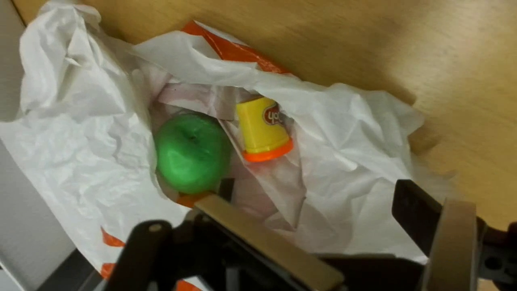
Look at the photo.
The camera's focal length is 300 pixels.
From the image, the width of the green apple seen at (192, 152) is estimated at 7.3 cm.
The distance between the lens and the green apple seen at (192, 152) is 27.8 cm.
